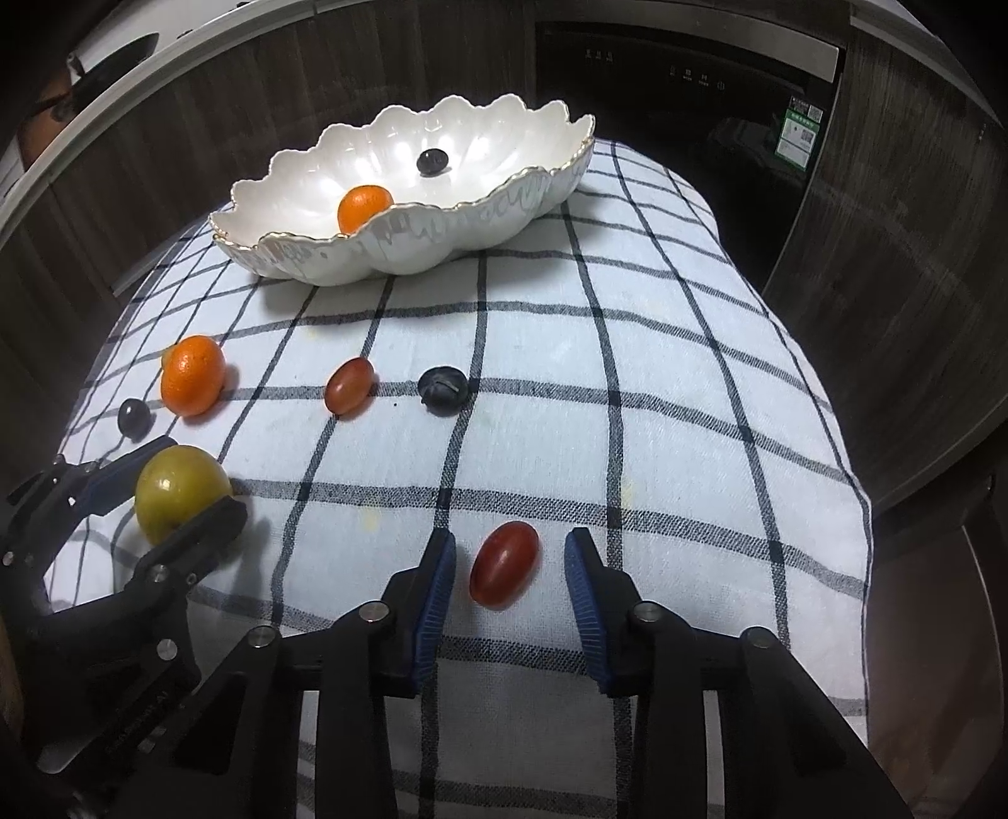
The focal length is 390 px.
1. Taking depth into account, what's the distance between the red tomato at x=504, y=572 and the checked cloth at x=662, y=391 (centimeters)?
Somewhere around 10.3 centimeters.
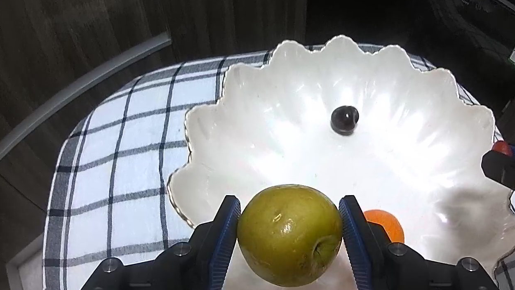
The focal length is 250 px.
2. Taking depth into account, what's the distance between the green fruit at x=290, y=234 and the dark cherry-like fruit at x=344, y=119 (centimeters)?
Somewhere around 17.2 centimeters.
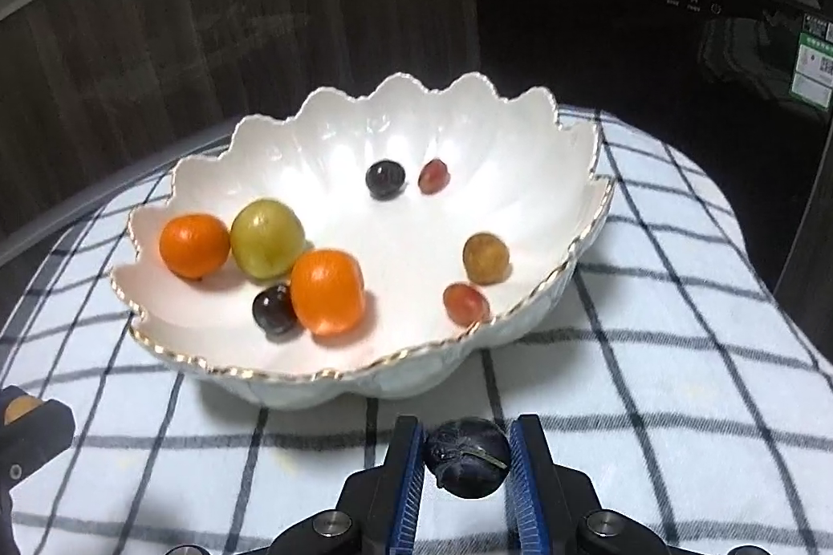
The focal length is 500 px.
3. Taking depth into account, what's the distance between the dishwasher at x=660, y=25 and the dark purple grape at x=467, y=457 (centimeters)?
Somewhere around 54.1 centimeters.
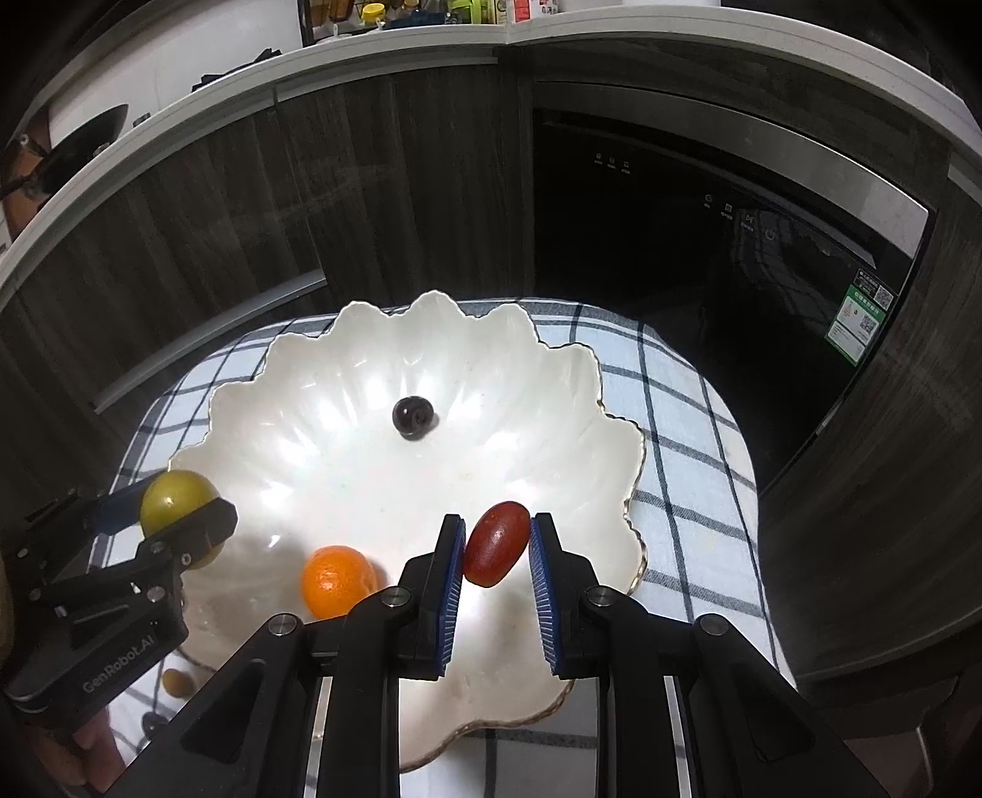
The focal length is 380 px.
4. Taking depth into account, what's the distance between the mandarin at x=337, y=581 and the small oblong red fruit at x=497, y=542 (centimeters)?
Somewhere around 10.0 centimeters.
